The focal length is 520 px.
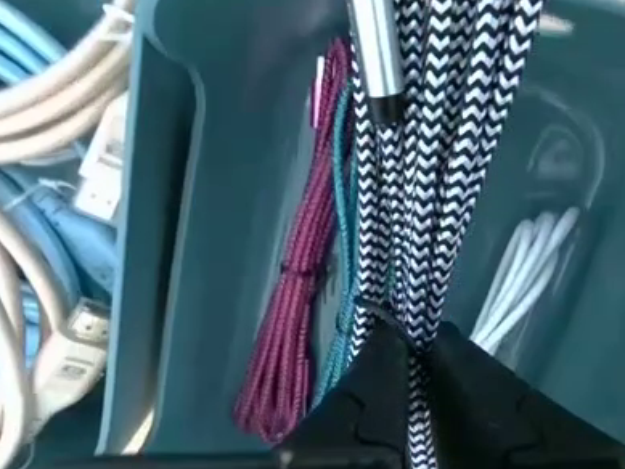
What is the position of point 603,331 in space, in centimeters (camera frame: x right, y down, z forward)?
(8.9, 3.0, 15.0)

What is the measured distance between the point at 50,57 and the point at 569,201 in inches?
6.93

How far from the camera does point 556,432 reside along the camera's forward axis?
0.06 m

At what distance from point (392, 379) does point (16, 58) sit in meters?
0.16

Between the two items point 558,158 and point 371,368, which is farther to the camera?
point 558,158

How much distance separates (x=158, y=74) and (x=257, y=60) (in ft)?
0.12

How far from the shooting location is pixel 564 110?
0.16 meters

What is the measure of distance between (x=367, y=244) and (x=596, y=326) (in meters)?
0.10

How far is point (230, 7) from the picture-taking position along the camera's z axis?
0.14m

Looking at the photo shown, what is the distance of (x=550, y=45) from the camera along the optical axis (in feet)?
0.48

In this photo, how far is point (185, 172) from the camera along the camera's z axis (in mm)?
159

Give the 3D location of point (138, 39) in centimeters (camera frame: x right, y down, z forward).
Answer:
(-4.0, -4.5, 12.5)

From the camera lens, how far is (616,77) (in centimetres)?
14.2

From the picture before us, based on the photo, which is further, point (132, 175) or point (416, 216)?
point (132, 175)

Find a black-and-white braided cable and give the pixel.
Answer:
(449,132)

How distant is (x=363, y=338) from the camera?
9.9cm

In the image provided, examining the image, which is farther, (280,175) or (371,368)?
(280,175)

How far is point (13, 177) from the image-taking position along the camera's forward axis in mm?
171
